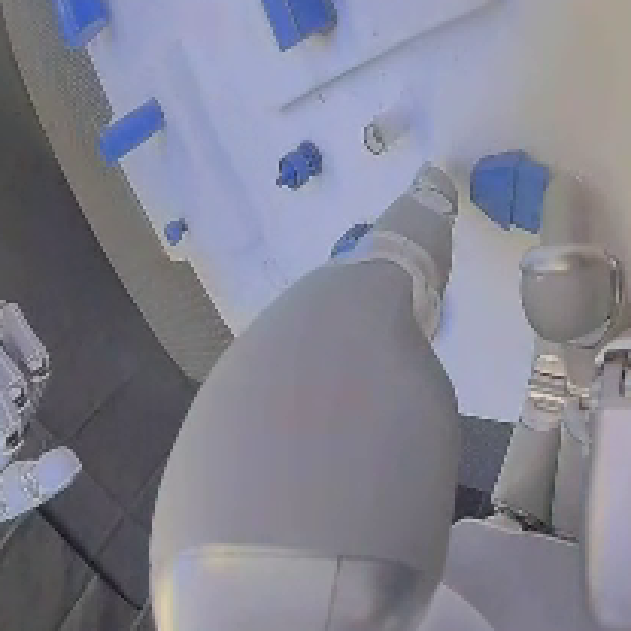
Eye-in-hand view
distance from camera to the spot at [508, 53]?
Approximately 0.095 m.
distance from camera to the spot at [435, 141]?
Approximately 0.126 m.
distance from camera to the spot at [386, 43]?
Approximately 0.113 m.
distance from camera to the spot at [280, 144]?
Approximately 0.182 m.
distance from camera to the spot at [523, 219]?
Approximately 0.110 m.
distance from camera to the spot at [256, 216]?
Approximately 0.226 m.
